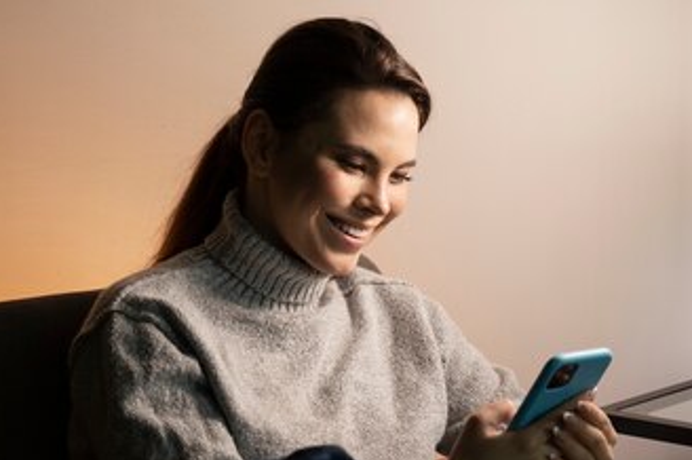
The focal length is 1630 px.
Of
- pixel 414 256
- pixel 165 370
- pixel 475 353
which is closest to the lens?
pixel 165 370

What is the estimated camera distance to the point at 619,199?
249cm

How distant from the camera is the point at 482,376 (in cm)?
191

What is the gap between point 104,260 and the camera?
211 centimetres

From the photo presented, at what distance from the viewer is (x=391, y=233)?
2.32m

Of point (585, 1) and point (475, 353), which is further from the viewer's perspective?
point (585, 1)

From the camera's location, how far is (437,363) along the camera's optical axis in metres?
1.85

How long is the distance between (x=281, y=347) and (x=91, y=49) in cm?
53

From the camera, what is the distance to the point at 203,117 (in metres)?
2.14

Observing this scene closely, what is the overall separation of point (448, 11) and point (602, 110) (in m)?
0.31

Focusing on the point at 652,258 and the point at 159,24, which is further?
the point at 652,258

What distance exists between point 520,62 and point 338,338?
73 centimetres

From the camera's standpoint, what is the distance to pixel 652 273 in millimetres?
2532

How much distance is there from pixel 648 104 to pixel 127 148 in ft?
2.78

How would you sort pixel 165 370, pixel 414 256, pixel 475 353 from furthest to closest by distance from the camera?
pixel 414 256
pixel 475 353
pixel 165 370

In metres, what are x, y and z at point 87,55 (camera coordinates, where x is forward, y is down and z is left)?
(2.04, -0.22, 0.32)

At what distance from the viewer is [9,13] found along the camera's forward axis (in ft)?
6.48

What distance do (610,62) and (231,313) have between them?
0.97 metres

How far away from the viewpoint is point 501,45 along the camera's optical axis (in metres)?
2.36

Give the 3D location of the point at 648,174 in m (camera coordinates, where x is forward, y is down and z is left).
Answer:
(2.50, -0.09, -0.47)

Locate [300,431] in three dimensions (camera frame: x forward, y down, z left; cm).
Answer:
(170, 21, 5)

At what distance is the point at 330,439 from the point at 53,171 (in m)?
0.56
